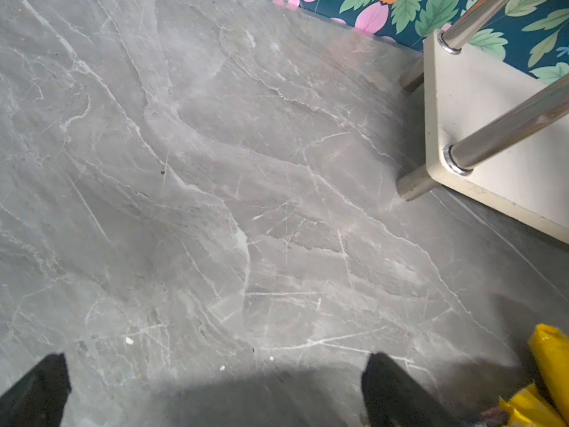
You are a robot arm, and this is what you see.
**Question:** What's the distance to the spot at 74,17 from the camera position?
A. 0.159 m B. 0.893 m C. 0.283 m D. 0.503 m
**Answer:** C

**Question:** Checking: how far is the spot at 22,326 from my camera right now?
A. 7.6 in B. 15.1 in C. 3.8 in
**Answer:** A

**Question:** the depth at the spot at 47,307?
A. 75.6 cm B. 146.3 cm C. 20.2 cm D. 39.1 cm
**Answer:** C

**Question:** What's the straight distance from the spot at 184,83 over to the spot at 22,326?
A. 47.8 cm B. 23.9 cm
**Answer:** B

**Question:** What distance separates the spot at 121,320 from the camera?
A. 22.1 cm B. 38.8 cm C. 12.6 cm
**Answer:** A

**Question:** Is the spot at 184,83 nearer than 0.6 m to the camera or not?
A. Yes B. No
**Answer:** A

